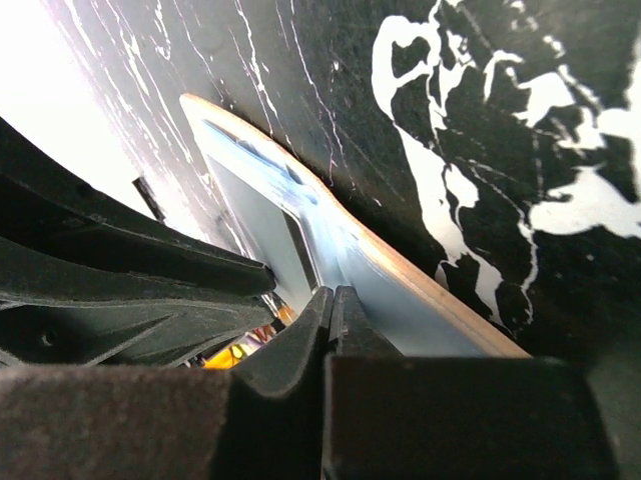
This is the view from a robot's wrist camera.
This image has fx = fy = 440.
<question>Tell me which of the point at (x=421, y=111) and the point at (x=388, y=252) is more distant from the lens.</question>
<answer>The point at (x=388, y=252).</answer>
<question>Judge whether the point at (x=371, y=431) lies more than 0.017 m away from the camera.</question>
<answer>Yes.</answer>
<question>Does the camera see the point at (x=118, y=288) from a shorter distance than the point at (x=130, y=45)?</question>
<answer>Yes.</answer>
